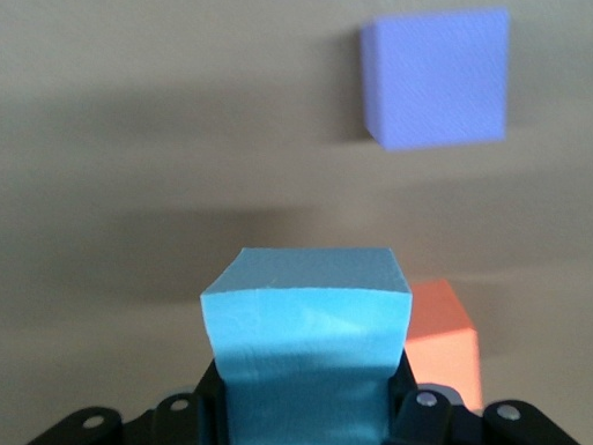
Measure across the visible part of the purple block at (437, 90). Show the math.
Actual size ≈ 5.8 cm
Edges: (432, 14), (442, 144)
Apparent size = sqrt((442 - 432)^2 + (144 - 14)^2) = 130 px
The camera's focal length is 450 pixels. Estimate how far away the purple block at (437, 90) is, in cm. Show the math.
Depth = focal length * actual size / apparent size = 450 * 5.8 / 130 = 20.1 cm
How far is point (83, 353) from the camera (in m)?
0.307
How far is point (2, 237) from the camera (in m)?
0.274
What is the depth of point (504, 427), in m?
0.102
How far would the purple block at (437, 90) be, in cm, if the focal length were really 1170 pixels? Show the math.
Depth = focal length * actual size / apparent size = 1170 * 5.8 / 130 = 52.2 cm
